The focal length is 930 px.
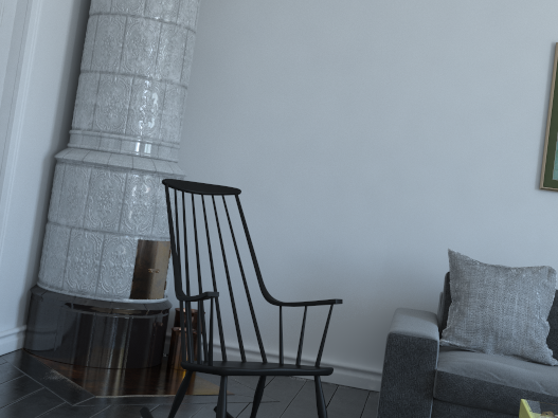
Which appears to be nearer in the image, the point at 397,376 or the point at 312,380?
the point at 397,376

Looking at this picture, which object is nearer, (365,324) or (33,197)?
(33,197)

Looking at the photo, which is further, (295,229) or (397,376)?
(295,229)

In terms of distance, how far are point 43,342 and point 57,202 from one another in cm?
72

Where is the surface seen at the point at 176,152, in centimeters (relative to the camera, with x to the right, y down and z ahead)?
(-56, -31, 510)

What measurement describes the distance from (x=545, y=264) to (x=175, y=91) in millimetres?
2206

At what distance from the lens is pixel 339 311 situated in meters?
5.29

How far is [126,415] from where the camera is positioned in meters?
3.99

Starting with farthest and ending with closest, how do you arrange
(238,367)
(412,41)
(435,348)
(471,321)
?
(412,41), (471,321), (435,348), (238,367)

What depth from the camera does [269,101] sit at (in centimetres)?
535

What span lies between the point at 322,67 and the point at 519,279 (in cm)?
164

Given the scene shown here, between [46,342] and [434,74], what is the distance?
8.34 ft

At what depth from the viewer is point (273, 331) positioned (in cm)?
535

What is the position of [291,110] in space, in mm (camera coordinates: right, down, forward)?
(73, -567, 5332)

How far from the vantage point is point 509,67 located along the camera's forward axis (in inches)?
202

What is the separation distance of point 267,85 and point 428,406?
2.13m

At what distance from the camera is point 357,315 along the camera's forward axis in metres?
5.28

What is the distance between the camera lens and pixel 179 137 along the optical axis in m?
5.12

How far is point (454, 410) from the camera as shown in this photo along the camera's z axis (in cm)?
406

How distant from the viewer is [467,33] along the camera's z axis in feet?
17.0

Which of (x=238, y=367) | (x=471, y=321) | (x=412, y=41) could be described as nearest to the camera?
(x=238, y=367)

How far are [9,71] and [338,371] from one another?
2.40 meters

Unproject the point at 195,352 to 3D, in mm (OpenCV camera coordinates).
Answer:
(-447, 761, 5072)
